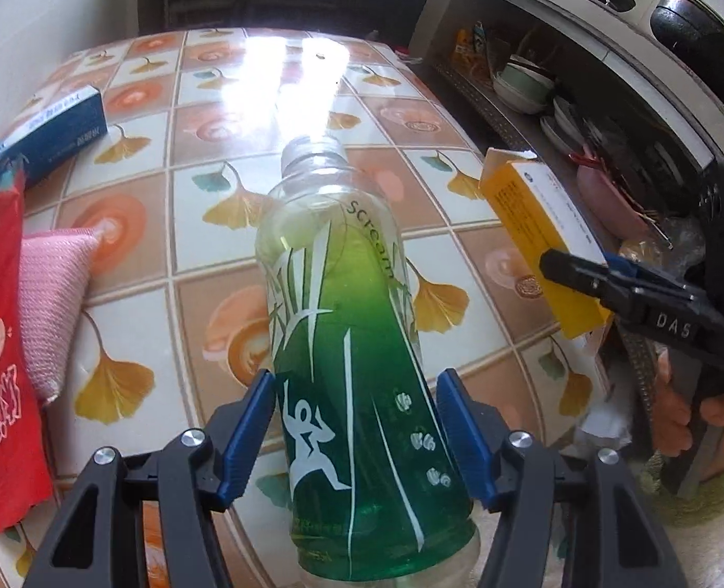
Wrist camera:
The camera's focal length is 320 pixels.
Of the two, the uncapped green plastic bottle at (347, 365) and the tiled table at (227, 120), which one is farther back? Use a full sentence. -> Between the uncapped green plastic bottle at (347, 365) and the tiled table at (227, 120), the one lying at greater depth is the tiled table.
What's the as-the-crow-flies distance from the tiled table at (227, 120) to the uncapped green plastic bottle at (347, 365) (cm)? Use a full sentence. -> The direct distance between the tiled table at (227, 120) and the uncapped green plastic bottle at (347, 365) works out to 24.8cm.
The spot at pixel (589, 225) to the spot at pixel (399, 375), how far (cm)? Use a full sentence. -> The direct distance between the spot at pixel (589, 225) and the spot at pixel (399, 375) works out to 67.2cm.
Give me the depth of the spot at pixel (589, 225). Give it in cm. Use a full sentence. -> The spot at pixel (589, 225) is at a depth of 54.2cm.
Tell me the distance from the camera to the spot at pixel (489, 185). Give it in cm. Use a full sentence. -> The distance from the camera to the spot at pixel (489, 185) is 18.0cm.
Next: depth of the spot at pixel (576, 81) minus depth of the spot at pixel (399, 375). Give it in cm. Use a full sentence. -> With the spot at pixel (399, 375) set to zero depth, the spot at pixel (576, 81) sits at 67.8cm.
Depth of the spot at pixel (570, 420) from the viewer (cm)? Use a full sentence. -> Looking through the camera, the spot at pixel (570, 420) is about 18.9cm away.
